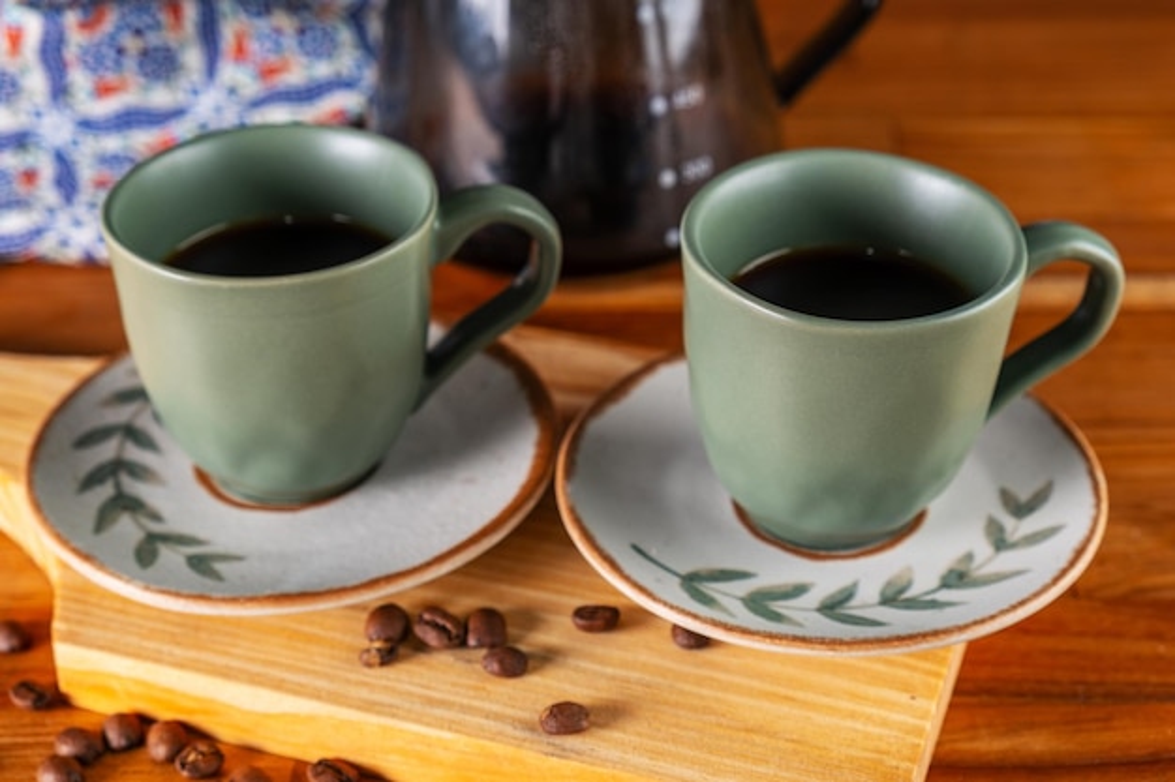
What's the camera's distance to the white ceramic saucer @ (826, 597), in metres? 0.62
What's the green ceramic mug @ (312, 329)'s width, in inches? 4
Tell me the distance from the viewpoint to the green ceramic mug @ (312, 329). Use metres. 0.62
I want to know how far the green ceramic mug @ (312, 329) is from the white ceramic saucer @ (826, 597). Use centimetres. 15
